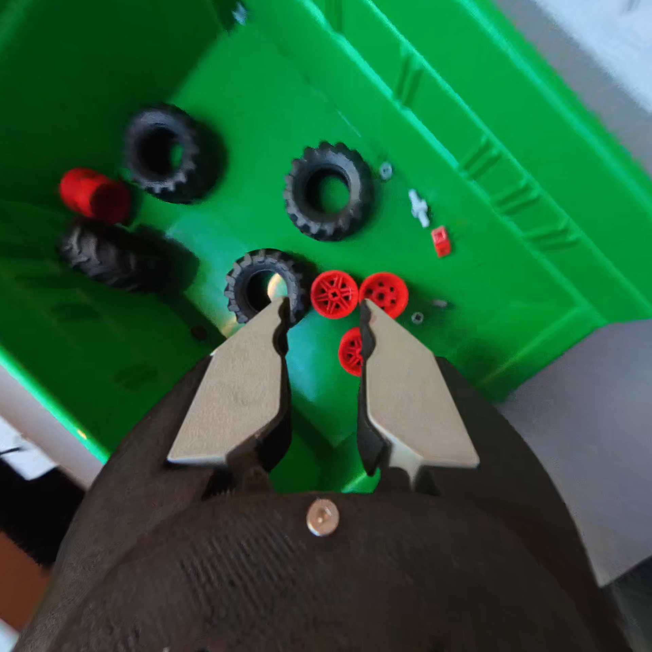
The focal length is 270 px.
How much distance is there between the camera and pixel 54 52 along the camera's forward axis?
13.4cm

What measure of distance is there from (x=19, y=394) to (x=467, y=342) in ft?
1.221

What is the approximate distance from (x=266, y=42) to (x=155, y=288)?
6.99 inches

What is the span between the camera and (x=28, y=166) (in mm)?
162

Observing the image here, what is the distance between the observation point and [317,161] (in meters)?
0.162

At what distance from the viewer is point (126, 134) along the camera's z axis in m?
0.169

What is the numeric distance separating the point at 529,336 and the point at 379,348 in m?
0.104

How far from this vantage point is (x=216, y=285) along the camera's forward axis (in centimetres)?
20.4

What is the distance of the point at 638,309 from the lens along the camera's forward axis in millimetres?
113

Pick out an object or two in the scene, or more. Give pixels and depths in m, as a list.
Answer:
- small red brick (441, 240): 0.180 m
- green bin (441, 116): 0.119 m

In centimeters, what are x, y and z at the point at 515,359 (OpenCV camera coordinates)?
(10.0, 1.8, 14.4)

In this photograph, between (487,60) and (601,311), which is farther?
(601,311)

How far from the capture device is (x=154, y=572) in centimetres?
4.3

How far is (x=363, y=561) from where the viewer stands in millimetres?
45

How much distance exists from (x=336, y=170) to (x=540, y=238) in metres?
0.116

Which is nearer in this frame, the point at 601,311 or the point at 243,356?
the point at 243,356

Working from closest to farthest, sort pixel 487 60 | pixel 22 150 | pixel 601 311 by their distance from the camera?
pixel 487 60 < pixel 601 311 < pixel 22 150

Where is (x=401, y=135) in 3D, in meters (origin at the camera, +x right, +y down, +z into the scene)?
(0.040, -0.102, 0.147)
